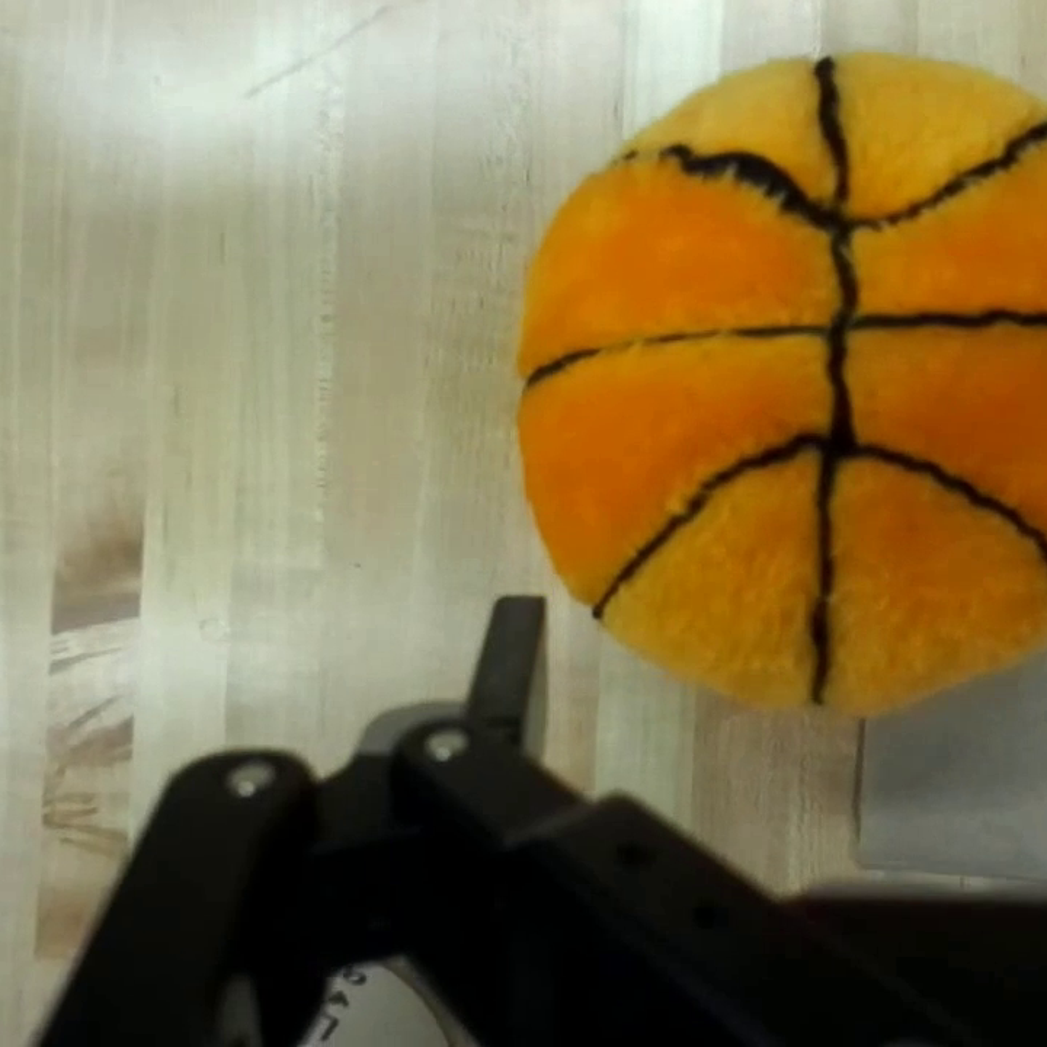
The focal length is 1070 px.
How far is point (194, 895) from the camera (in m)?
0.09
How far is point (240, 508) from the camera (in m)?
0.30
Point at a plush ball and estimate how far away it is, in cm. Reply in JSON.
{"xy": [842, 409], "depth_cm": 18.2}
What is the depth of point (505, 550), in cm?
29.4
